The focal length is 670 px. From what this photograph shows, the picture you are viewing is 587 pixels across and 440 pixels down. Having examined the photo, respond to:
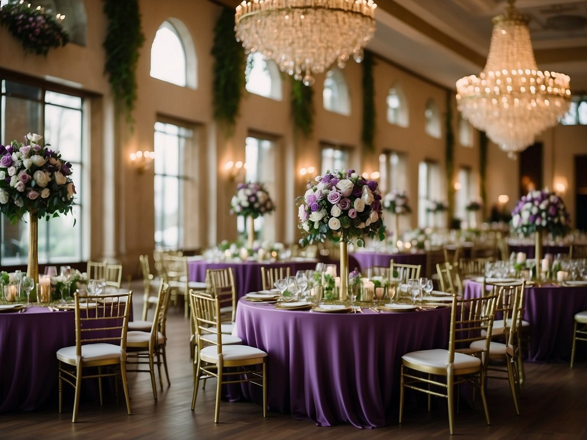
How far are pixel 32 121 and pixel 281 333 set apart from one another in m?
6.96

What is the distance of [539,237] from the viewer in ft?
27.6

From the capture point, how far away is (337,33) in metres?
7.99

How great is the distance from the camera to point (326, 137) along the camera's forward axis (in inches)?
671

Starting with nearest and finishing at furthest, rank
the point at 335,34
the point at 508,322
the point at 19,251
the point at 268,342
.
the point at 268,342 → the point at 508,322 → the point at 335,34 → the point at 19,251

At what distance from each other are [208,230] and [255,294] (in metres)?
7.96

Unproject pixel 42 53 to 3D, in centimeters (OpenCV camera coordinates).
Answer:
(-372, -246, 994)

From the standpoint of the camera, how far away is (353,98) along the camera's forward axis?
1817 cm

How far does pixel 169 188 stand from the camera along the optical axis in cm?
1325

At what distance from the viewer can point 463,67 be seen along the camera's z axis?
63.8ft

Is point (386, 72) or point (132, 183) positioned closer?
point (132, 183)

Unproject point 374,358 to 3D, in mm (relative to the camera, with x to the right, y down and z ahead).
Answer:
(580, 996, 4837)

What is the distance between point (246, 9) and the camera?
8.14 meters

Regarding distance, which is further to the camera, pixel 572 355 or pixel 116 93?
pixel 116 93

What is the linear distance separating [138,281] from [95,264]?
4.11m

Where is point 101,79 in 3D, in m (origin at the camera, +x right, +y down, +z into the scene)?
(-3.18, -2.33, 11.18)

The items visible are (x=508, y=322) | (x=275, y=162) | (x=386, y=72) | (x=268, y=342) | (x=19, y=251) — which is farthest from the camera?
(x=386, y=72)

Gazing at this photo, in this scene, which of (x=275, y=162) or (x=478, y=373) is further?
(x=275, y=162)

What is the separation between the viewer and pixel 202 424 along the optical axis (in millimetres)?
4862

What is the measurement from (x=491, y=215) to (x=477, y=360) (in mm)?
22278

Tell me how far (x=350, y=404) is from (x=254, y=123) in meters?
10.4

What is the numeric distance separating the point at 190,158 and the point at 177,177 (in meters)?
0.50

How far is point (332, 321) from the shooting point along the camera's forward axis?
4.87 metres
